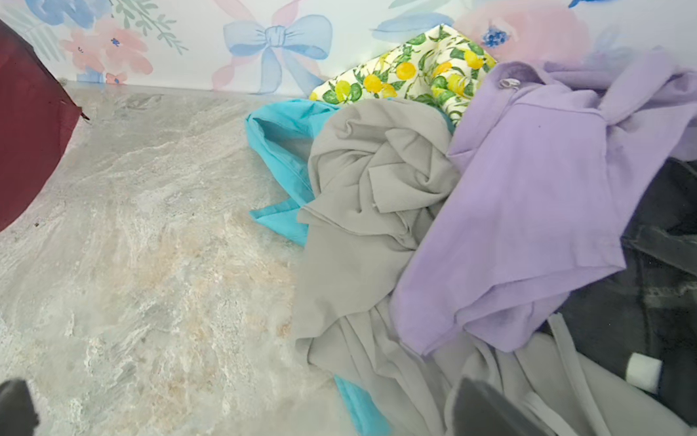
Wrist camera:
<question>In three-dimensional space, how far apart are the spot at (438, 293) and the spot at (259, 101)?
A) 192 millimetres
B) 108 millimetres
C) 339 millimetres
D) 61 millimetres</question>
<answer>C) 339 millimetres</answer>
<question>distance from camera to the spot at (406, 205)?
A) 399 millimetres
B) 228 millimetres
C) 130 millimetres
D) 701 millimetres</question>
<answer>A) 399 millimetres</answer>
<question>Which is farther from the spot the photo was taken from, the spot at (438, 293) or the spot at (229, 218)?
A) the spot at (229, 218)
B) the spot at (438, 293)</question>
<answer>A) the spot at (229, 218)</answer>
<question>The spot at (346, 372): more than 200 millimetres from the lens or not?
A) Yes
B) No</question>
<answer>A) Yes</answer>
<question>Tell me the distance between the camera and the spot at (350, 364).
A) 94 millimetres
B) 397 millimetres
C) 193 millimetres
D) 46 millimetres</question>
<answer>B) 397 millimetres</answer>
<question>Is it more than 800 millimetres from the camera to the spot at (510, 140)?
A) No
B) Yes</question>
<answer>A) No</answer>
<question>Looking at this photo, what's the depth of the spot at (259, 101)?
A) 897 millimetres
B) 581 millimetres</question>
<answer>B) 581 millimetres</answer>
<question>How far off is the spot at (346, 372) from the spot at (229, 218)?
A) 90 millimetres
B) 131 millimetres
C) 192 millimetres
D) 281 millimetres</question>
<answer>C) 192 millimetres</answer>
